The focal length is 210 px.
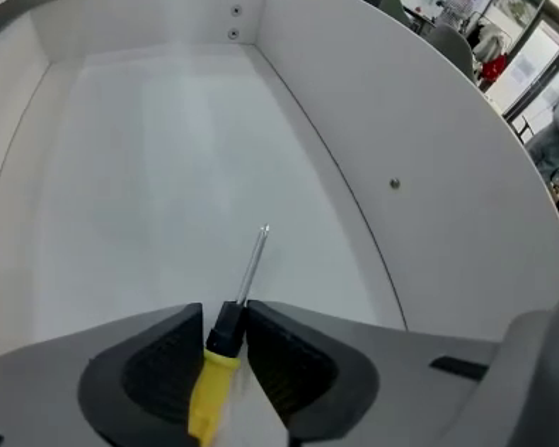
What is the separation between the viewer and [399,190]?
0.431 feet

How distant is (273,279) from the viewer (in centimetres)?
12.2

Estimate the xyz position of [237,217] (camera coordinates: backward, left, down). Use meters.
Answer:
(-0.128, 0.026, -0.004)

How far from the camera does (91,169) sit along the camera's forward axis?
10.5cm

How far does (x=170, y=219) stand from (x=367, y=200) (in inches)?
5.27

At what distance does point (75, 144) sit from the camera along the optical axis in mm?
105

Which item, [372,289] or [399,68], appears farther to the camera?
[372,289]

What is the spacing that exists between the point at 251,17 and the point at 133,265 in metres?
0.296

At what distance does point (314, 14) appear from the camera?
0.138 metres

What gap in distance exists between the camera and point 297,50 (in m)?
0.169

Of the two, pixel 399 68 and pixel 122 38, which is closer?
pixel 399 68

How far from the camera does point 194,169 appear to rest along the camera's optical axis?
0.131 meters

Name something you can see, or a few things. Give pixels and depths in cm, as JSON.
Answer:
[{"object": "drawer", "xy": [147, 156], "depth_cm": 12.3}, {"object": "screwdriver", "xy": [211, 388], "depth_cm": 10.2}]

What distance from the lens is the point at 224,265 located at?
4.54 inches

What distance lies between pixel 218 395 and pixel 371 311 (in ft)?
0.340

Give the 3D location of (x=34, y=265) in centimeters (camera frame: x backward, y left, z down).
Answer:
(-7.3, 13.8, 3.0)

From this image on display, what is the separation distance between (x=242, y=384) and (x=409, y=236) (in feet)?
0.427
